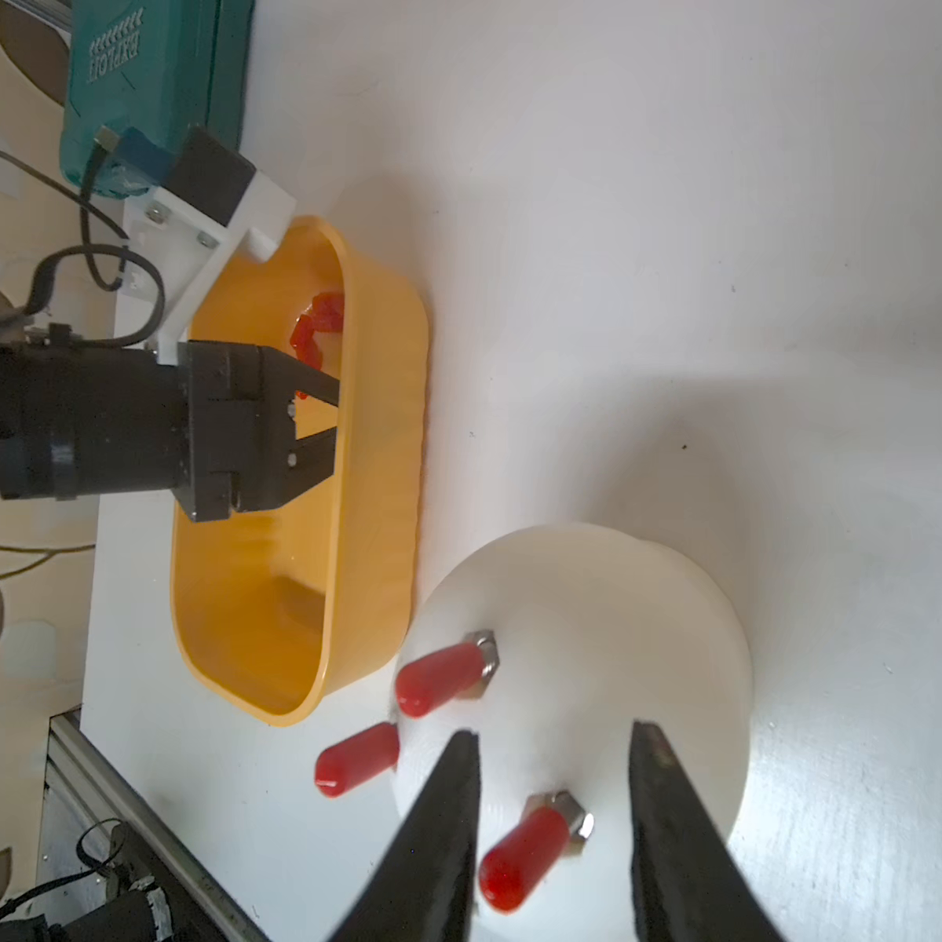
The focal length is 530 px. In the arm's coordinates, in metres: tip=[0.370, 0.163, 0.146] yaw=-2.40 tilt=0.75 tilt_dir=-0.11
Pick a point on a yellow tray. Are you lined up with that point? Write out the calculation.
Yellow tray: pixel (290, 580)
Spot straight below the gripper: (647, 684)
Gap right in the picture ≈ -0.305 m
Gap up in the picture ≈ -0.009 m (as if seen from straight overhead; perspective puts the point's pixel above the landing spot)
Picture right, in the arm's axes = (cos(yaw), sin(yaw)) = (cos(-2.40), sin(-2.40)) = (-0.737, -0.675)
Picture up, in the arm's axes = (-sin(yaw), cos(yaw)) = (0.675, -0.737)
Move = gap right × picture right + gap up × picture up = -0.305 × (-0.737, -0.675) + (-0.009) × (0.675, -0.737) = (0.219, 0.213) m
Target = tip + move = (0.370, 0.163) + (0.219, 0.213) = (0.589, 0.376) m
Distance to move = √(0.219² + 0.213²) = 0.305 m
Lined up (within 0.02 m)? 0.305 ≥ 0.02, so no
